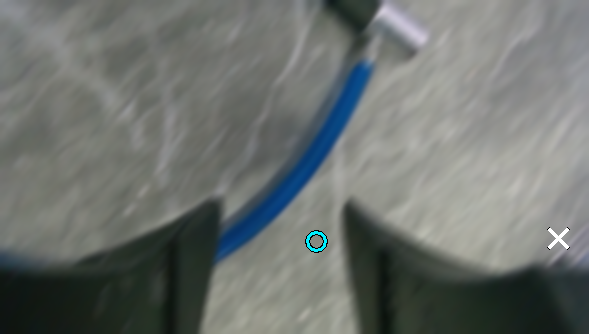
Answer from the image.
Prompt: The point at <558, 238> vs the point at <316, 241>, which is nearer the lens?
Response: The point at <316, 241>

